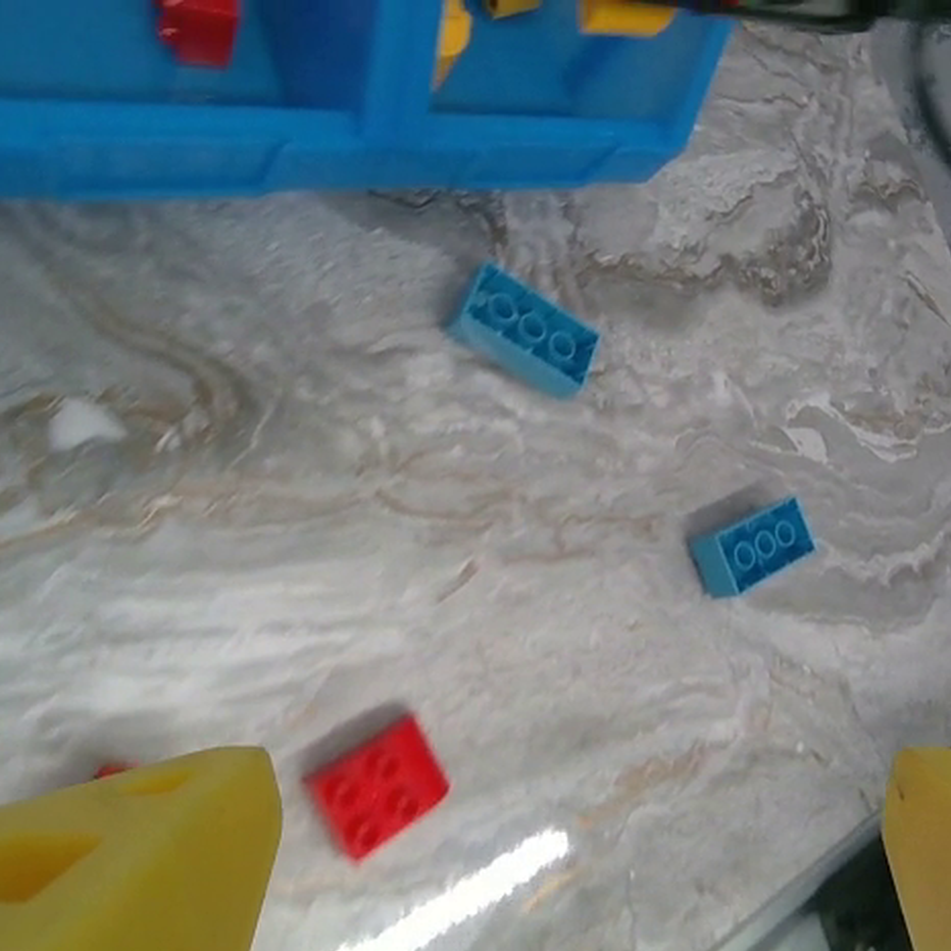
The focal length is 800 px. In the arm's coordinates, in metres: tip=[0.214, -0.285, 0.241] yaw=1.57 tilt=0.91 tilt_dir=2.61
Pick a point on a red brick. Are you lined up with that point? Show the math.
Red brick: at (380, 782)
Going straight down, the gripper lands at: (230, 755)
Error right in the picture ≈ 0.049 m
Error up in the picture ≈ -0.009 m
Picture right, in the arm's axes = (cos(yaw), sin(yaw)) = (cos(1.57), sin(1.57)) = (0.001, 1.000)
Picture up, in the arm's axes = (-sin(yaw), cos(yaw)) = (-1.000, 0.001)
Move = error right × picture right + error up × picture up = 0.049 × (0.001, 1.000) + (-0.009) × (-1.000, 0.001) = (0.009, 0.049) m
Target = tip + move = (0.214, -0.285) + (0.009, 0.049) = (0.223, -0.236) m
Length of the move = √(0.009² + 0.049²) = 0.050 m
Lined up (within 0.02 m)? 0.050 ≥ 0.02, so no
